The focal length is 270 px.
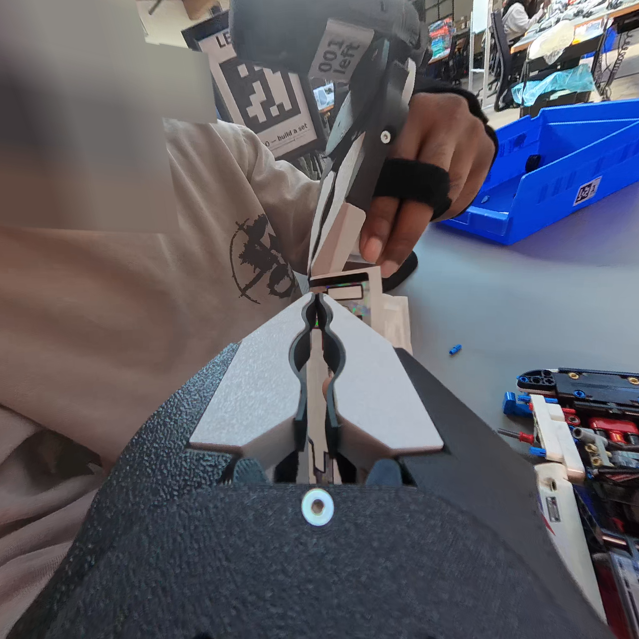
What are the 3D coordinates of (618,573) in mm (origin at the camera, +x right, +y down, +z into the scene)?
(124, 105, 111)

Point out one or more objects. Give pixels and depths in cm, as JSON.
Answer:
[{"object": "sheet", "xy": [359, 292], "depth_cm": 15.4}, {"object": "blue bin", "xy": [553, 166], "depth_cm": 33.7}, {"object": "loose blue pin", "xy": [455, 349], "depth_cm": 29.3}]

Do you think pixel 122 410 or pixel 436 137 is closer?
pixel 436 137

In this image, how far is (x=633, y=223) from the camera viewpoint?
14.14 inches

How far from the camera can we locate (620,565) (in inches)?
4.41

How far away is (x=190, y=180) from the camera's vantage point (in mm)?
335

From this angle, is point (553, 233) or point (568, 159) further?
point (553, 233)

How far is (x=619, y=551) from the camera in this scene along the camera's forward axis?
11.8 cm

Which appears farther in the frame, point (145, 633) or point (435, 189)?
point (435, 189)

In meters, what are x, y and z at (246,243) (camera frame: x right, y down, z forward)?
(-0.103, -0.107, 0.378)

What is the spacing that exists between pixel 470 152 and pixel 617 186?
1.489 feet

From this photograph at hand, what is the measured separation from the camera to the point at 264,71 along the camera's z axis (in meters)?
0.655

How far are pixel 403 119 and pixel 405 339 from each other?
0.122m

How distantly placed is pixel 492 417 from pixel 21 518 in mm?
381

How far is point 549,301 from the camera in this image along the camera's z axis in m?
0.307

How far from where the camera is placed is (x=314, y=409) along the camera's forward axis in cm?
15.3

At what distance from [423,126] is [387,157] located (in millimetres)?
32

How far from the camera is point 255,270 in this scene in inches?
15.16
